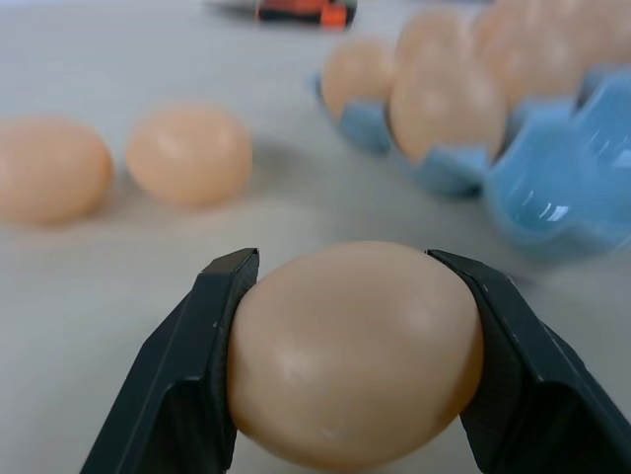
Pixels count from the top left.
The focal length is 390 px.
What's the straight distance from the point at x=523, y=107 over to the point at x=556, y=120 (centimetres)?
1.2 centimetres
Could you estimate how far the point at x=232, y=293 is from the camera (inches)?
2.9 inches
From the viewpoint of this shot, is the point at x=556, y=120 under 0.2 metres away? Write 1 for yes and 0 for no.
1
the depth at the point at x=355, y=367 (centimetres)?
6.1 centimetres
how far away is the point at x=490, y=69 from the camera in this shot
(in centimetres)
15.0 centimetres
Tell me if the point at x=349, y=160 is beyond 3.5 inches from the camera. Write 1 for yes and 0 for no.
1
